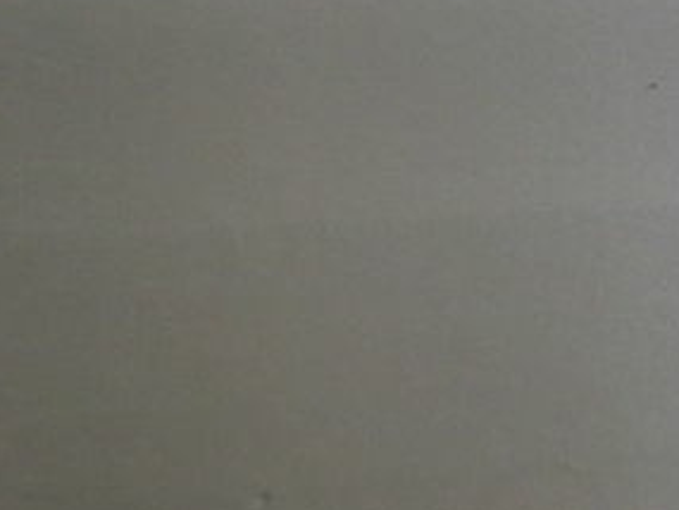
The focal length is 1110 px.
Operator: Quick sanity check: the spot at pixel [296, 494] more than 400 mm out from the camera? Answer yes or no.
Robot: no
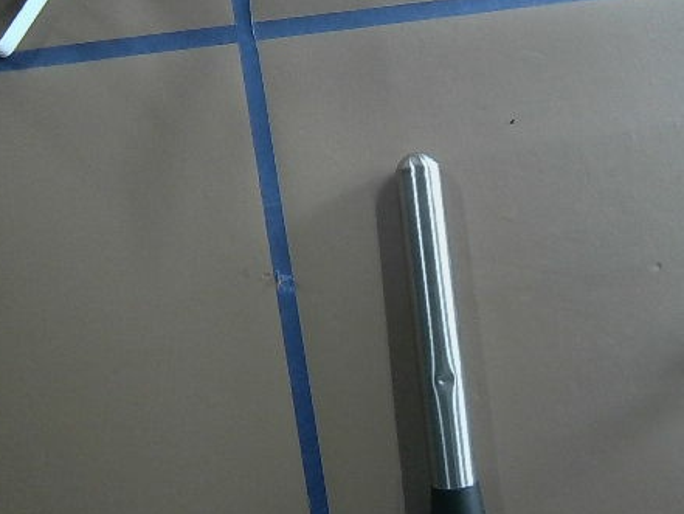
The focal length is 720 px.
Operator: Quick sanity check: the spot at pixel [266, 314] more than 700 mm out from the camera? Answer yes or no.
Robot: no
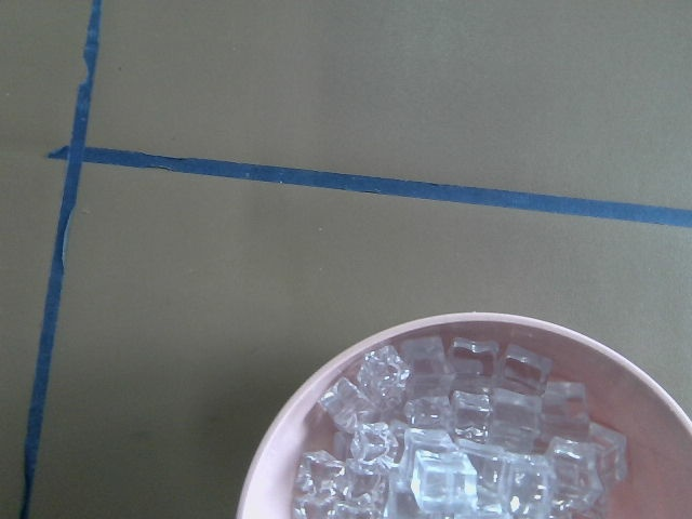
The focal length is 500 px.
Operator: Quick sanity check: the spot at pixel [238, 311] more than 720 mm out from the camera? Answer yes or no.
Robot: no
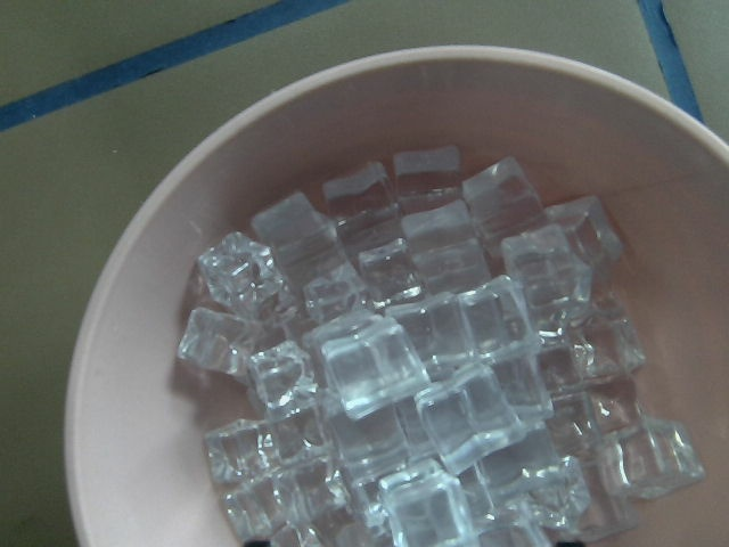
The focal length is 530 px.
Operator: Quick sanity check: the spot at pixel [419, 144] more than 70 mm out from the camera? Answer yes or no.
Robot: yes
